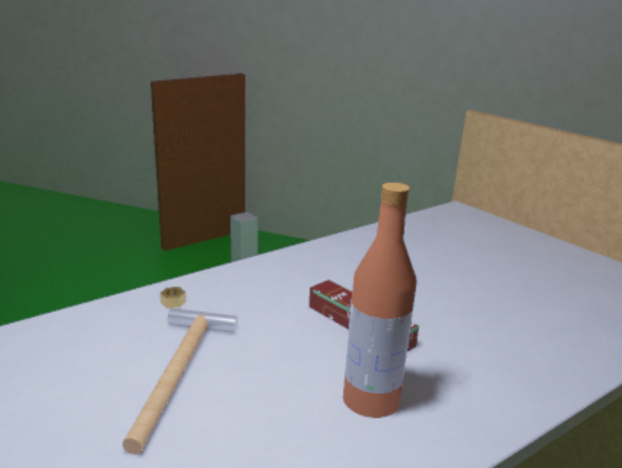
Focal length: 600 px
- How much distance lies between point (394, 253) and the hammer at (174, 370), point to point? I need it in cm. Roughly is fine. Return JSON.
- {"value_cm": 34}
- Find the distance between point (427, 253) and the camera. I need it in cm. Roughly is fine. Return JSON.
- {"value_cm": 126}
- Checking: how far is point (118, 363) from my camera right now? I need it in cm. Roughly is fine. Return JSON.
- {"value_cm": 85}
- Give me the difference in range between point (539, 255) and point (352, 322), the first being farther. I need it in cm. Roughly is fine. Return JSON.
- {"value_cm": 53}
- distance camera the hammer at (174, 370)
I need it in cm. Roughly is fine. Return JSON.
- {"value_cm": 80}
- More than 200 centimetres between the camera and point (416, 361)? Return JSON.
- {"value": false}
- Identify the one closer to the camera: point (394, 253) or point (470, 117). Return JSON.
- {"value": "point (394, 253)"}
